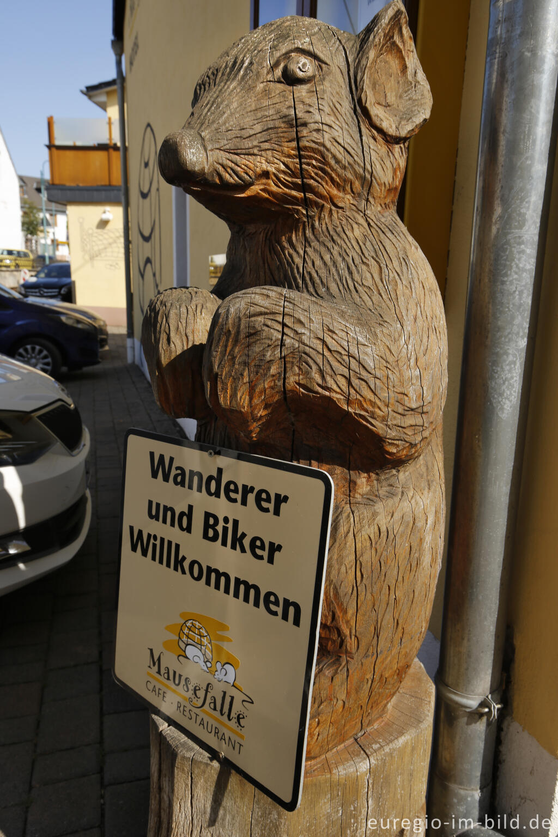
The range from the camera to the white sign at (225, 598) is 49 in.
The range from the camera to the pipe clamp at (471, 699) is 66 in.
